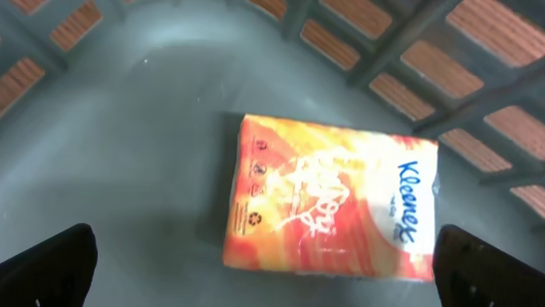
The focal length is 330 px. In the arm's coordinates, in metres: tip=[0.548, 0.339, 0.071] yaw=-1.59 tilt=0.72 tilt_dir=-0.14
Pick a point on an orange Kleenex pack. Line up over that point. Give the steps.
Orange Kleenex pack: at (333, 198)
Where the gripper would land: (253, 241)
Offset right in the picture ~ 0.026 m
Offset up in the picture ~ 0.013 m
Picture right, in the arm's axes = (cos(yaw), sin(yaw)) = (cos(-1.59), sin(-1.59)) = (-0.019, -1.000)
Picture up, in the arm's axes = (-sin(yaw), cos(yaw)) = (1.000, -0.019)
Move = offset right * picture right + offset up * picture up = 0.026 * (-0.019, -1.000) + 0.013 * (1.000, -0.019) = (0.013, -0.026) m
New position = tip + move = (0.548, 0.339) + (0.013, -0.026) = (0.561, 0.313) m
Distance to move = sqrt(0.013**2 + (-0.026)**2) = 0.029 m
Already lined up (within 0.02 m)? 0.029 >= 0.02, so no
